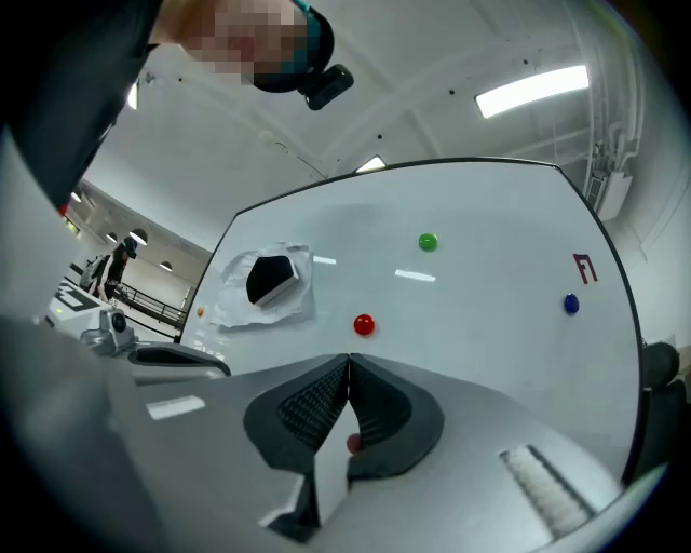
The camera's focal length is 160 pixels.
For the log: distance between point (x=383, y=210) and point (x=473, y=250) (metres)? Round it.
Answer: 0.19
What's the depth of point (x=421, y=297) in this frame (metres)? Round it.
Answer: 0.22
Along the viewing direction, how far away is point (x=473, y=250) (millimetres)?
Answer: 219
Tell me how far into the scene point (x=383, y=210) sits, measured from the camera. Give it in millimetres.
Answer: 323
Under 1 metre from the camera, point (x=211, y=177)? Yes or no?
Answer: no
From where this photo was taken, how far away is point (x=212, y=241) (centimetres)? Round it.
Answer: 262
